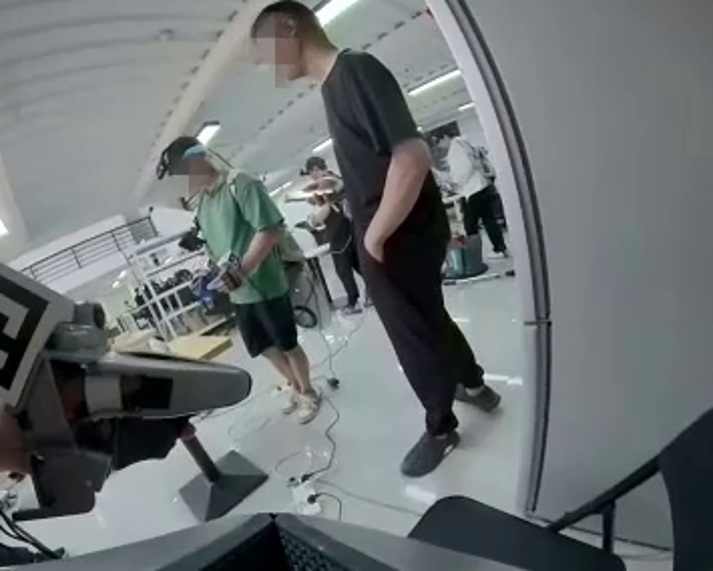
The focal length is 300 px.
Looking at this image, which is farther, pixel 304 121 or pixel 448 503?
pixel 304 121

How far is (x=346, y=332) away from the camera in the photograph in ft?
9.417

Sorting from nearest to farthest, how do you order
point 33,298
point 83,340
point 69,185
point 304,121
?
1. point 33,298
2. point 83,340
3. point 69,185
4. point 304,121

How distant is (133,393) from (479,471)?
1223 millimetres

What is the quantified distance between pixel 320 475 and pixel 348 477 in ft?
0.459

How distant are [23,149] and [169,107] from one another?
1.567m

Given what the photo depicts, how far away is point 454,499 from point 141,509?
168.2 centimetres

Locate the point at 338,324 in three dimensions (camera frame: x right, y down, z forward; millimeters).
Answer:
(-180, 402, 3159)

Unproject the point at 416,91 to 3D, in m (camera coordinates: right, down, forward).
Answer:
(1.092, -3.202, 4.976)

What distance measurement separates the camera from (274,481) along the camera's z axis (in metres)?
1.177

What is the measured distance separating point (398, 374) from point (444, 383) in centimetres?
85.3

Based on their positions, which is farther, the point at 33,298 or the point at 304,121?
the point at 304,121

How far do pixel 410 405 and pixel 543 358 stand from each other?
39.95 inches

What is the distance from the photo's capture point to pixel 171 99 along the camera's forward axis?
2722 millimetres

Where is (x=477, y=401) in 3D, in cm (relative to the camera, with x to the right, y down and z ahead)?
(58.8, 51.4, 137.2)

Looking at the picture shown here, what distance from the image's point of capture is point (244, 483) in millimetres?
1179

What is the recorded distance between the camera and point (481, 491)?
910 mm

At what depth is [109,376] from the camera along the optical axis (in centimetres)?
12.6

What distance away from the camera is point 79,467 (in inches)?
4.16

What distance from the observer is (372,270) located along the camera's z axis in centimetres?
95.4

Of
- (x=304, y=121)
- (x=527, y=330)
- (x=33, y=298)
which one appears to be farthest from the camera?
(x=304, y=121)

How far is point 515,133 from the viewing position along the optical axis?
53.5 cm
